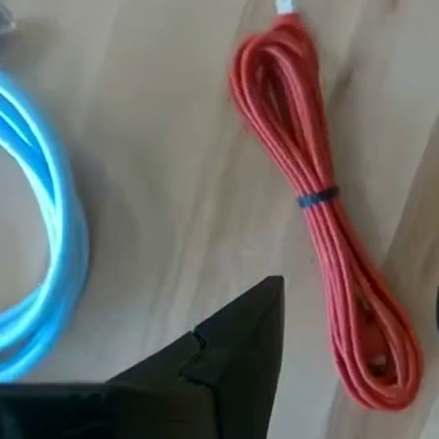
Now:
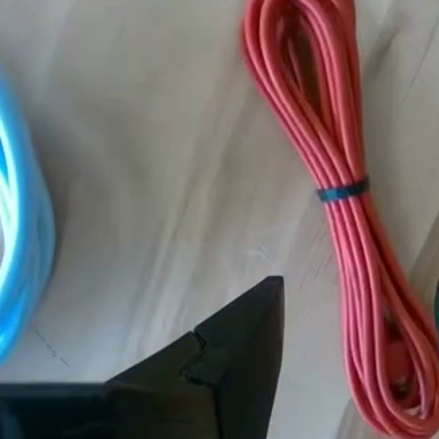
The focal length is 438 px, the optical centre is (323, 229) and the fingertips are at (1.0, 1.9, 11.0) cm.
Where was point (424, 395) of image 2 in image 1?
[400, 370]
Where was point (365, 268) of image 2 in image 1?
[339, 261]
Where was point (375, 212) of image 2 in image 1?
[344, 213]
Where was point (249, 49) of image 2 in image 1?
[235, 91]
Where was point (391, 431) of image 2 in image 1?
[373, 404]
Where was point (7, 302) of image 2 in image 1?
[52, 300]
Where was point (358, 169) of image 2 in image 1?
[328, 179]
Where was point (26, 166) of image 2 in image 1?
[67, 189]
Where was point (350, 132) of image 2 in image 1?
[319, 151]
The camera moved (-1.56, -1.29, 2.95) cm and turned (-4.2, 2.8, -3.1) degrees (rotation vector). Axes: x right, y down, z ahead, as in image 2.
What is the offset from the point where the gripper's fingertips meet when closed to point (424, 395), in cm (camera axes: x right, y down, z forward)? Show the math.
In image 1: (400, 370)
Lens distortion: small
Corrected for the turn = (400, 370) rotated by (4.2, -2.8, 3.1) degrees = (370, 338)
Disparity in y = 338 - 395 = -57 px
Pixels from centre = 338 - 229 = 109 px
Depth = (focal length * move down - pixels from centre * move ahead) / disparity = (438 * (-1.29) - 109 * 2.95) / (-57) = (-565.02 - 321.55) / (-57) = -886.57 / (-57) = 15.6 cm
Right of the camera = (x - centre x) * depth / focal length = (424 - 323) * 15.6 / 438 = 3.6 cm
Down from the camera = (y - centre y) * depth / focal length = (395 - 229) * 15.6 / 438 = 5.9 cm
From the fingertips = (right, down, depth) - fingertips = (3.6, 5.9, 15.6) - (1.0, 1.9, 11.0) = (2.6, 4.0, 4.6) cm
If I closed now, would that point be between the fingertips? no
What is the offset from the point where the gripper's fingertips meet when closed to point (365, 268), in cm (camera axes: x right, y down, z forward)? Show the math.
In image 1: (339, 261)
Lens distortion: small
Corrected for the turn = (339, 261) rotated by (4.2, -2.8, 3.1) degrees = (317, 229)
Disparity in x = 317 - 365 = -48 px
Pixels from centre = 317 - 323 = -6 px
Depth = (focal length * move right - pixels from centre * move ahead) / disparity = (438 * (-1.56) - (-6) * 2.95) / (-48) = (-683.28 - (-17.7)) / (-48) = -665.58 / (-48) = 13.9 cm
Right of the camera = (x - centre x) * depth / focal length = (365 - 323) * 13.9 / 438 = 1.3 cm
Down from the camera = (y - centre y) * depth / focal length = (268 - 229) * 13.9 / 438 = 1.2 cm
From the fingertips = (right, down, depth) - fingertips = (1.3, 1.2, 13.9) - (1.0, 1.9, 11.0) = (0.3, -0.7, 2.9) cm
If I closed now, would that point be between the fingertips? no
